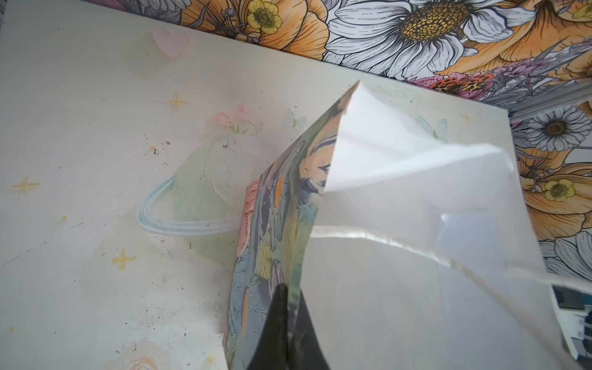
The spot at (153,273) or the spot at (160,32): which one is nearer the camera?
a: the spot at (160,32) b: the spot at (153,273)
b
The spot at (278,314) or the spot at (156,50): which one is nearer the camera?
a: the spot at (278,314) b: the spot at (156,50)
a
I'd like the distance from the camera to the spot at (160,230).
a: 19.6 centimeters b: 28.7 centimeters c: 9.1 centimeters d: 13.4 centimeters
b
